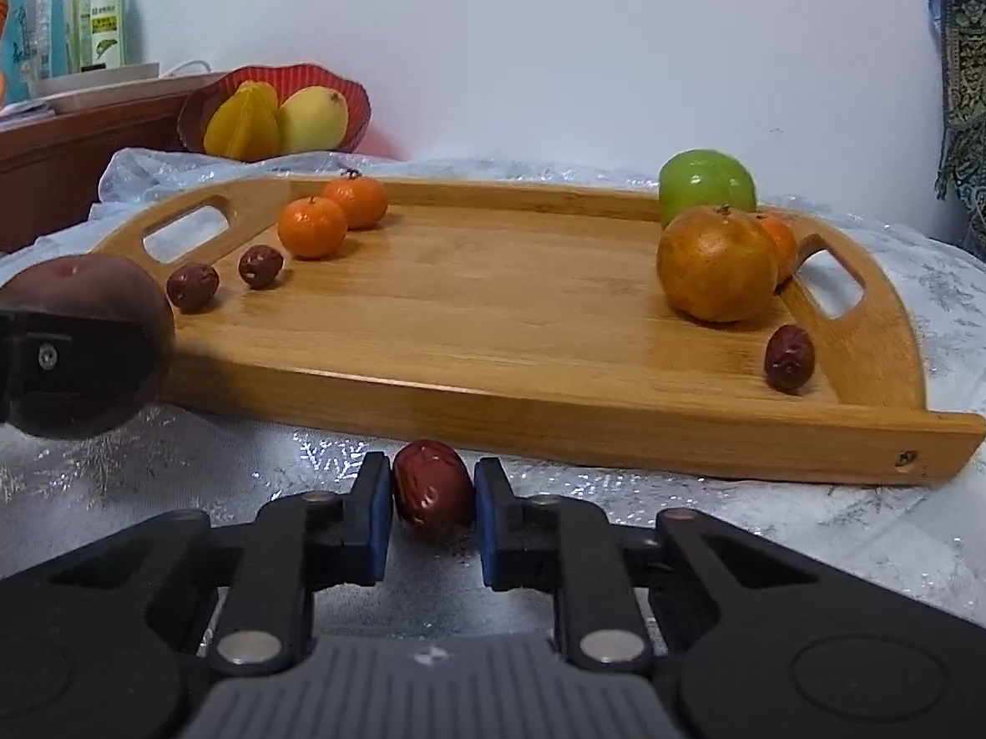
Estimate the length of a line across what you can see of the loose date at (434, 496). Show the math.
Real span ≈ 2.4 cm
Edges: (430, 440), (438, 540)
Apparent span = sqrt((438 - 430)^2 + (540 - 440)^2) = 100 px
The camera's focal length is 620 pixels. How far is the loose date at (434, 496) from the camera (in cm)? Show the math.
Distance from the camera = focal length * real span / apparent span = 620 * 2.4 / 100 = 14.9 cm
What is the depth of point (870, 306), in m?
0.207
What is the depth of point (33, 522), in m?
0.164
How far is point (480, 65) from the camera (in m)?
0.714
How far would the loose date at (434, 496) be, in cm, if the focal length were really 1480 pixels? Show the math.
Distance from the camera = focal length * real span / apparent span = 1480 * 2.4 / 100 = 35.5 cm
